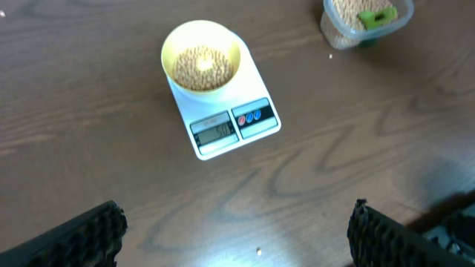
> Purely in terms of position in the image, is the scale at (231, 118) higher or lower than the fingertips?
Higher
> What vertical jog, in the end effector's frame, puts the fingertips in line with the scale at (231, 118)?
Down 0.082m
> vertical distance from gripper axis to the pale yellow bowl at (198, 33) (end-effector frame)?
Up 0.048m
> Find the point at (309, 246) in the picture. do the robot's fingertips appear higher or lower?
Higher
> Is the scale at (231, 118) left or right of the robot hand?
Left
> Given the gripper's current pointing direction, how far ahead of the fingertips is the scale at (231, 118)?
0.302m
